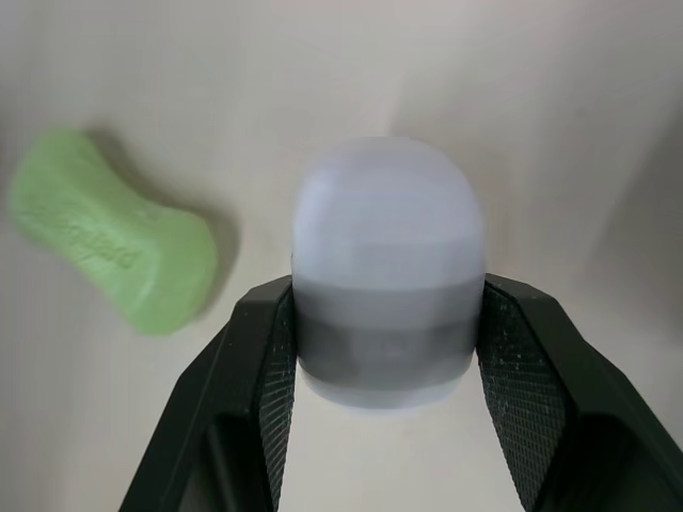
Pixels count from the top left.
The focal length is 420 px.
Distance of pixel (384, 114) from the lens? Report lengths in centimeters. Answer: 10.8cm
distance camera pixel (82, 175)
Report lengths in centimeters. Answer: 14.9cm
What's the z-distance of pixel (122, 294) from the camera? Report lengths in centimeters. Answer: 14.2cm
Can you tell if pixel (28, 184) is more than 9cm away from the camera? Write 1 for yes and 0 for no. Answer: 1
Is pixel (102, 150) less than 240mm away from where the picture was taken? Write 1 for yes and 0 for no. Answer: 1
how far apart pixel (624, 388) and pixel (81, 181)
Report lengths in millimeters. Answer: 166mm
